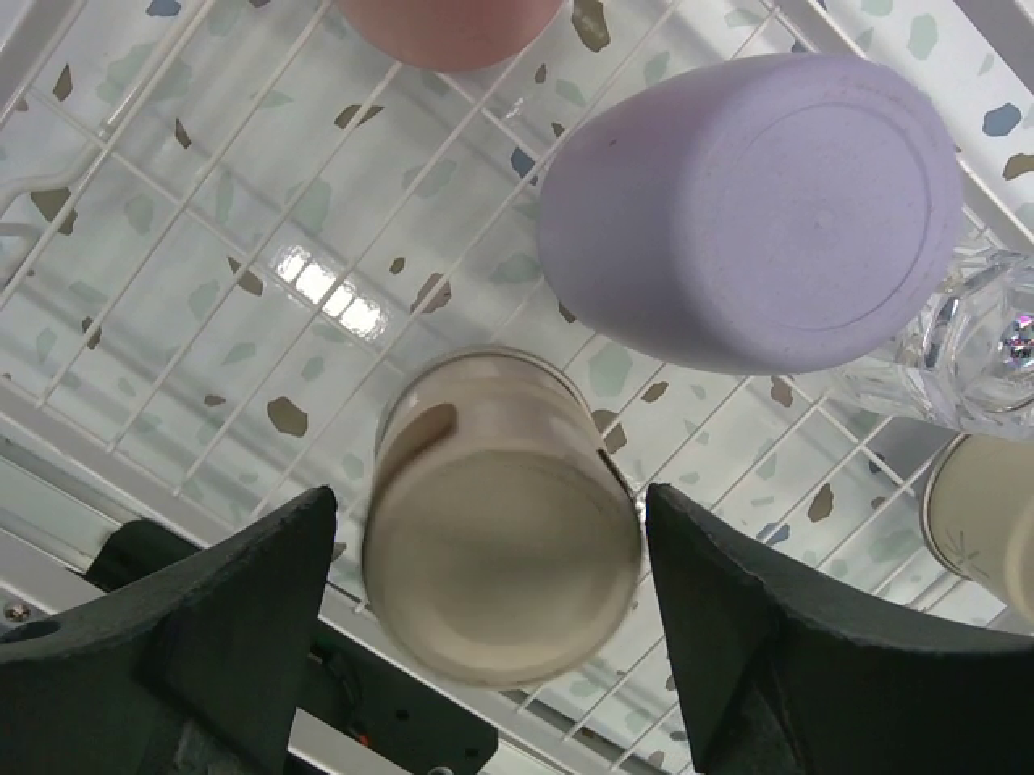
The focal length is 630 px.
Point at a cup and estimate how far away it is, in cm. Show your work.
Pixel: (504, 541)
Endpoints: (371, 501), (640, 536)
Span in the image = sqrt((640 - 371)**2 + (536 - 501)**2) = 271 px
Physical span ~ 6.2 cm
Depth = focal length * physical span / span in the image = 630 * 6.2 / 271 = 14.4 cm
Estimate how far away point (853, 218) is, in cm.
10.3
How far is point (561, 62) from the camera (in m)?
0.23
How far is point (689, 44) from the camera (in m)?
0.24
